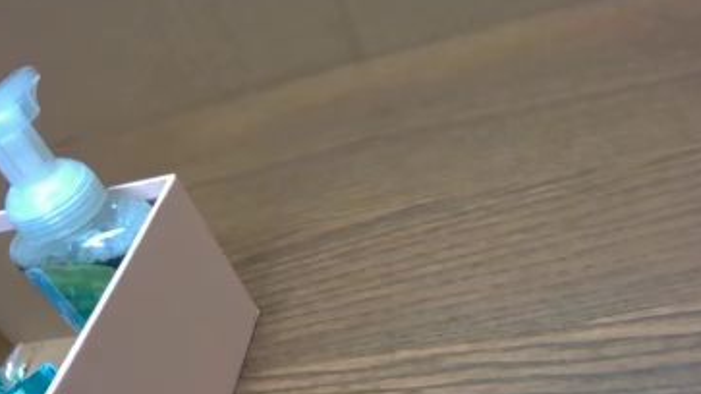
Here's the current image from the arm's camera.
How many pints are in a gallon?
Eight pints
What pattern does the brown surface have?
It has a streaky wood grain pattern.
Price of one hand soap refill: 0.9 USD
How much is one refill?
One hand soap refill costs 0.9 USD.
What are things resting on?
They are on a brown surface that looks like wood.
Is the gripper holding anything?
No, no gripper or held object can be seen in the photo.
How far does the camera sit from the box seen at (x=149, y=389) in inches?
About 10.4 inches.
